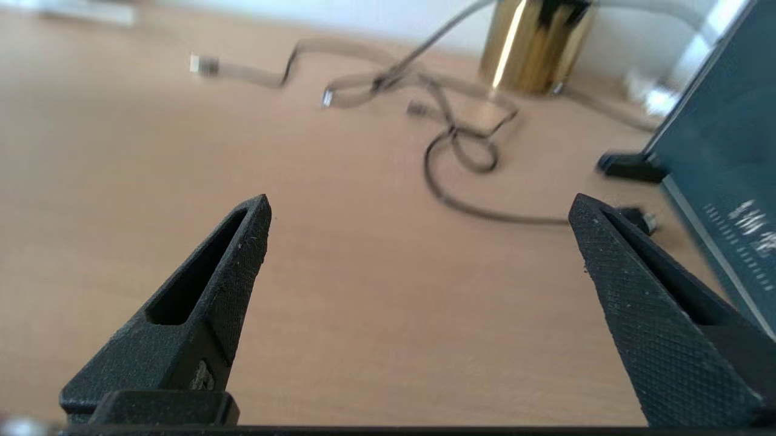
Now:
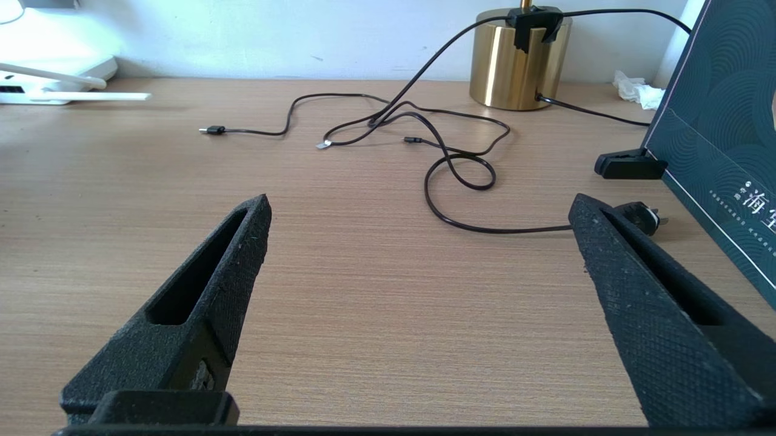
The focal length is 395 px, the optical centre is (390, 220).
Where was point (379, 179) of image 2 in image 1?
[380, 148]
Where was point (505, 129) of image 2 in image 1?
[511, 113]
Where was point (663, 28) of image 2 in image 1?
[683, 33]
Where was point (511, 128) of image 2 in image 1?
[518, 112]
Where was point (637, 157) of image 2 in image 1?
[639, 161]
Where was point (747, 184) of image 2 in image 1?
[744, 204]
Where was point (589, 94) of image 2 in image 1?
[598, 88]
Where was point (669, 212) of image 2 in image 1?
[664, 220]
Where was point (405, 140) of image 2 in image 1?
[409, 110]
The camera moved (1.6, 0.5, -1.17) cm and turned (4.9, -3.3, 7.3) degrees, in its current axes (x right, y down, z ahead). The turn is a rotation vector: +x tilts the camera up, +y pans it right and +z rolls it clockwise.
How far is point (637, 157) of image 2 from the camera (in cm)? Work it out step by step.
Same point in image 1: (639, 161)
Lens distortion: small
Corrected for the turn = (639, 161) rotated by (-4.9, 3.3, -7.3) degrees = (661, 160)
Shift in x = 661 - 637 = 24 px
Pixels from centre = 661 - 390 = 271 px
Depth = (focal length * move right - pixels from centre * move ahead) / shift = (395 * 1.6 - 271 * (-1.17)) / 24 = (632 - (-317.07)) / 24 = 949.07 / 24 = 39.5 cm
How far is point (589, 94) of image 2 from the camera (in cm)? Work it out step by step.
Same point in image 1: (598, 88)
Lens distortion: small
Corrected for the turn = (598, 88) rotated by (-4.9, 3.3, -7.3) degrees = (605, 94)
Shift in x = 605 - 589 = 16 px
Pixels from centre = 605 - 390 = 215 px
Depth = (focal length * move right - pixels from centre * move ahead) / shift = (395 * 1.6 - 215 * (-1.17)) / 16 = (632 - (-251.55)) / 16 = 883.55 / 16 = 55.2 cm
